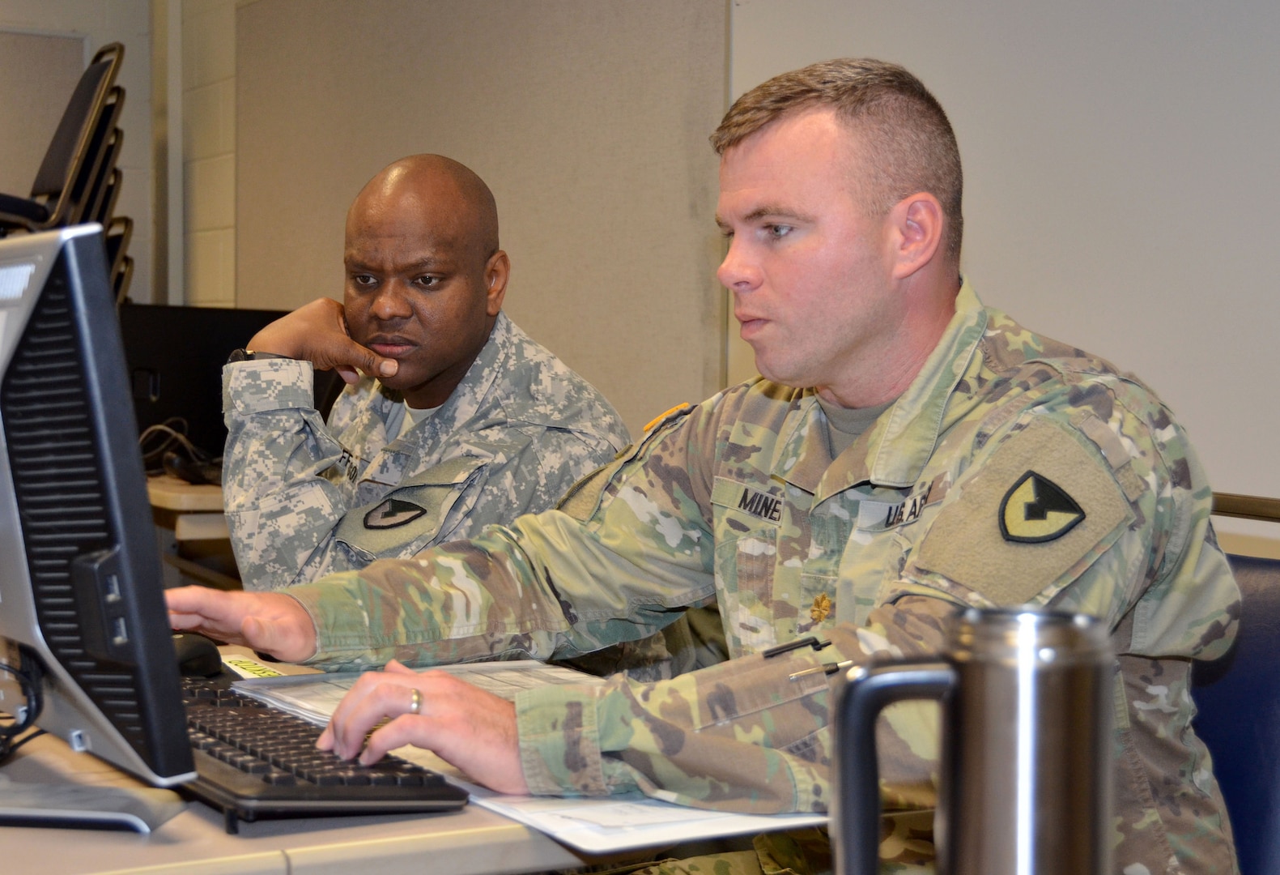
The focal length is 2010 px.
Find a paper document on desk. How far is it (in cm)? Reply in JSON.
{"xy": [537, 813], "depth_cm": 120.0}
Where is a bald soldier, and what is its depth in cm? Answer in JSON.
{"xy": [415, 405], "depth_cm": 223.7}
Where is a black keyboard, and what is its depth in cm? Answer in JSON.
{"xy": [291, 765], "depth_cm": 121.1}
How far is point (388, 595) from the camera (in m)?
1.57
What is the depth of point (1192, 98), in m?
2.01
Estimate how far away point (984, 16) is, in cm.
225.3
